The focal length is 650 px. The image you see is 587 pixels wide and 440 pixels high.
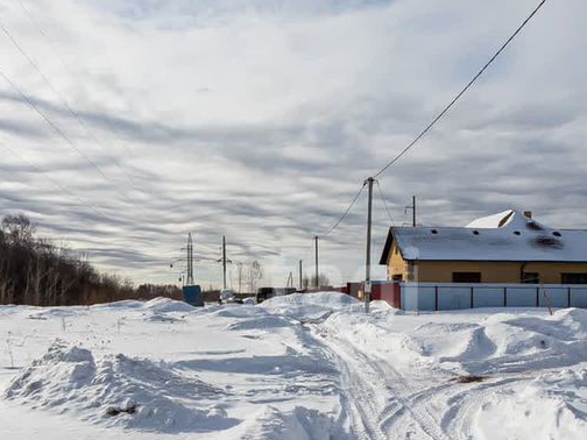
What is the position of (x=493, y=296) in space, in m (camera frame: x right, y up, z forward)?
(12.09, -4.74, 38.11)

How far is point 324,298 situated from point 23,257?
121ft

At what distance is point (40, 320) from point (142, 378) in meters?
20.9

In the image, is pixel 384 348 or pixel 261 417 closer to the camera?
pixel 261 417

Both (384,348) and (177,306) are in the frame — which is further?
(177,306)

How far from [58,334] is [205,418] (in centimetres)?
1556

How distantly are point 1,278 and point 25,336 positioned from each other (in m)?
46.4

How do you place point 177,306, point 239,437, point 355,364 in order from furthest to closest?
1. point 177,306
2. point 355,364
3. point 239,437

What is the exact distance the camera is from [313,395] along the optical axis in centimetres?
1250

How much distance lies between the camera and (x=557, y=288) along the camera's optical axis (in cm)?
3934

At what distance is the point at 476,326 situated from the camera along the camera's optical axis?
21470 millimetres

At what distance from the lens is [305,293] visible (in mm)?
66211

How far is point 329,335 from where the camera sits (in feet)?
86.5

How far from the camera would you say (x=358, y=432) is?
941cm

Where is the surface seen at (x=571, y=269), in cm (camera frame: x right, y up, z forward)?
(1992, -371, 4512)

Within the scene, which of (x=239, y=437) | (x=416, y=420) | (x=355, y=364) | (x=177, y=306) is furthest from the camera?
(x=177, y=306)

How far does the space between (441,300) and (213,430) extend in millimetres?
29534

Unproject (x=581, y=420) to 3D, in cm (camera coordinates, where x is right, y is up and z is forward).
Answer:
(385, -271, 829)

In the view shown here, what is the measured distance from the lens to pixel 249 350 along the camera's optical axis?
18.8 m

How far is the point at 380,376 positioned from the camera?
15.1m

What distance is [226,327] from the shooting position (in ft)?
92.5

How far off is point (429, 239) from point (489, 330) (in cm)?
2564

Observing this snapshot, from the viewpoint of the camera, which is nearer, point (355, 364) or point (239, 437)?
point (239, 437)
